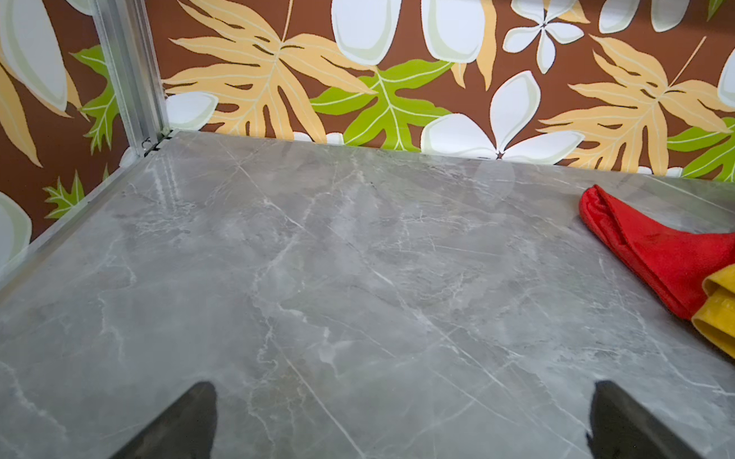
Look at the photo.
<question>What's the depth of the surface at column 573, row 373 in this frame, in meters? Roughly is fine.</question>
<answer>0.26 meters</answer>
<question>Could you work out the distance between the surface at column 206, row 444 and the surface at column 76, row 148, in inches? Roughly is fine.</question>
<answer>17 inches</answer>
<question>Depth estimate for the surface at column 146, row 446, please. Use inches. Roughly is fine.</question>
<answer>3 inches</answer>
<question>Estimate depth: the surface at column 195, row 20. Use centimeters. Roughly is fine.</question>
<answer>45 centimeters</answer>
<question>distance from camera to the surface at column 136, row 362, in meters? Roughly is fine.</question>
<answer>0.26 meters</answer>
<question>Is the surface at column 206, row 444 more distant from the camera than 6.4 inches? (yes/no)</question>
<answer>No</answer>
